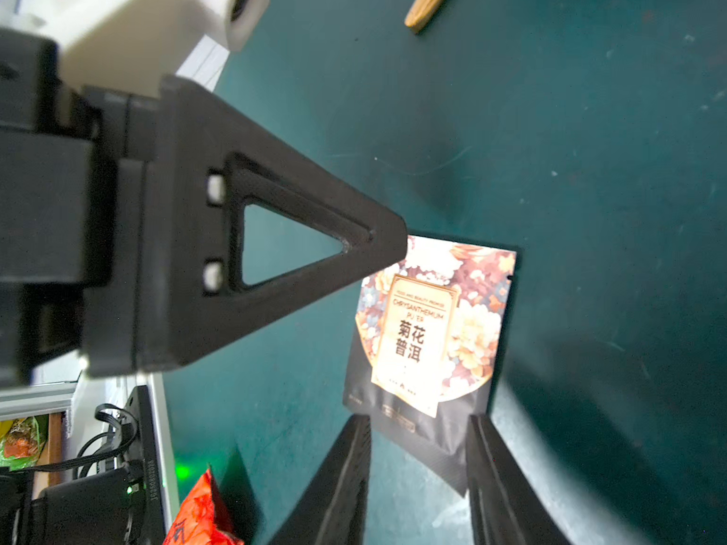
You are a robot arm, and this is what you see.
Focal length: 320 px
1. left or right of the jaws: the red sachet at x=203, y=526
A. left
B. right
A
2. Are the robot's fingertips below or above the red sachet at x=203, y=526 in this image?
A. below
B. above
B
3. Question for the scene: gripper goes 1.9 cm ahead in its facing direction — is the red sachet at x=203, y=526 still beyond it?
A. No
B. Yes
B
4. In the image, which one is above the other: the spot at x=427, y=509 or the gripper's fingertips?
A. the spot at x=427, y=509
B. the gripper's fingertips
B
